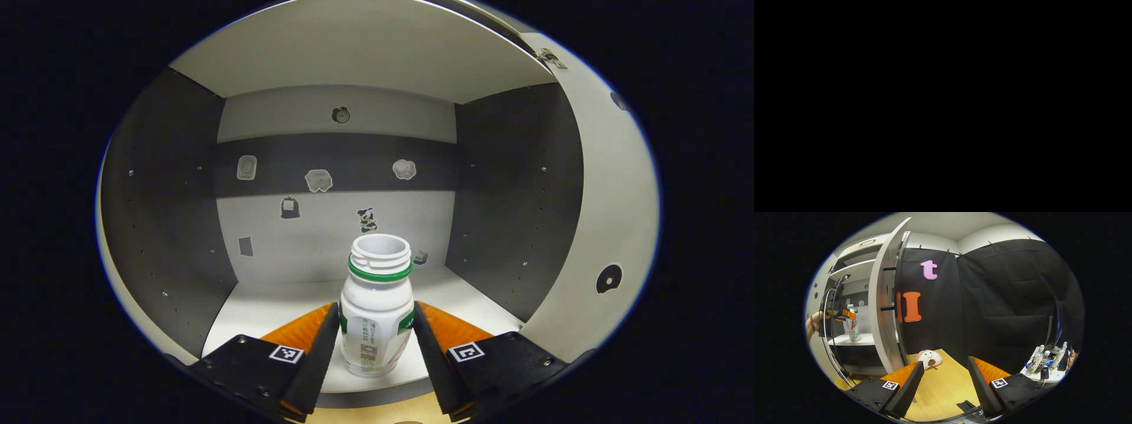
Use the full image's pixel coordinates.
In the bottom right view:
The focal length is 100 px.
whats closer to the camera the small plush toy at x=929, y=358 or the point at x=937, y=335
Format: JSON
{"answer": "small plush toy at x=929, y=358"}
how far is it the small plush toy at x=929, y=358 to the wooden worktop at x=943, y=391
Give it in cm. Format: JSON
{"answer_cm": 31.6}
What is the distance between the camera and the point at x=967, y=323 in cm? Format: JSON
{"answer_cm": 114.4}
What depth does the camera see the wooden worktop at x=943, y=391 at in cm? Format: JSON
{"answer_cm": 42.4}
